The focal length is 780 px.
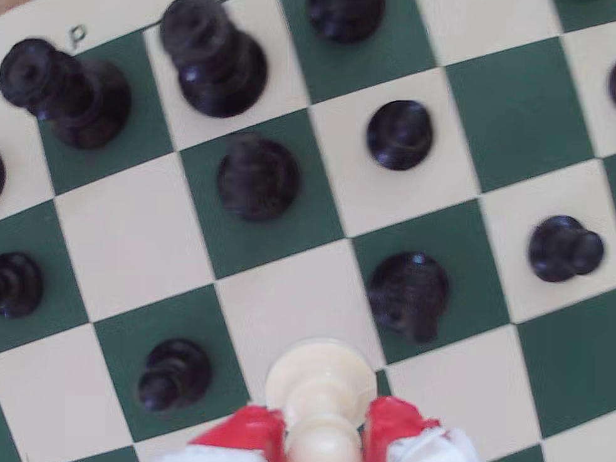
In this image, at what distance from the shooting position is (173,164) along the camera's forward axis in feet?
0.682

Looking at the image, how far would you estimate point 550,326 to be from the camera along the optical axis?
20.8 cm

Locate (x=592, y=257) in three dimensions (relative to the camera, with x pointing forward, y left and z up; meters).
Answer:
(0.178, -0.069, -0.006)

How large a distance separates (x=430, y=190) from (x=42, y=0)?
0.409ft

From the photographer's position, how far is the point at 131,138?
0.208m

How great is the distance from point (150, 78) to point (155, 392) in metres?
0.085

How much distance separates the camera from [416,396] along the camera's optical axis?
0.210 m

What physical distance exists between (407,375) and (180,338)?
63 millimetres

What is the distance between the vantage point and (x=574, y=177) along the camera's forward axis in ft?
0.676

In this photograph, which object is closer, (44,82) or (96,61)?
(44,82)

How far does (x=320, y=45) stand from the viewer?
20.6 centimetres

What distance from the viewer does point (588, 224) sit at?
207 millimetres

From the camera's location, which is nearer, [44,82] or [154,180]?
[44,82]

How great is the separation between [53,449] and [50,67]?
0.382 feet

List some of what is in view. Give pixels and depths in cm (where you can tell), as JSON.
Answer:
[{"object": "chessboard", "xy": [576, 110], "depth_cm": 20.5}, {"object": "white pawn", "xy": [321, 415]}]

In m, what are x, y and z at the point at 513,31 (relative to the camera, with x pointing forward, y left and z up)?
(0.204, -0.058, 0.057)

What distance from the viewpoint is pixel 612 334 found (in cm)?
20.8
